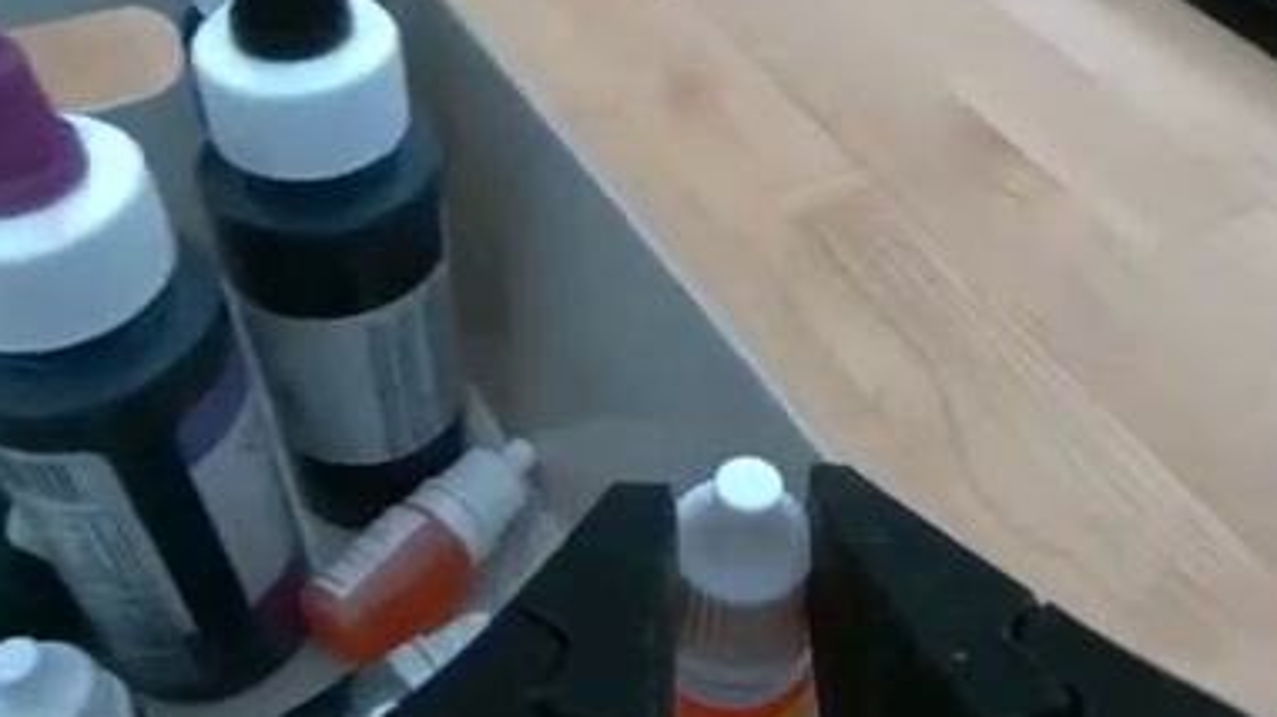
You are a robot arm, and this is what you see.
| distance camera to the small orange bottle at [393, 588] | 17.6 centimeters. |
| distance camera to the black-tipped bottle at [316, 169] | 14.5 centimeters. |
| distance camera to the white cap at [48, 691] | 13.7 centimeters. |
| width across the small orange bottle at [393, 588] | 2.1 centimeters. |
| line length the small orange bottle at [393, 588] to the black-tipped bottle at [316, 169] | 7.0 centimeters. |
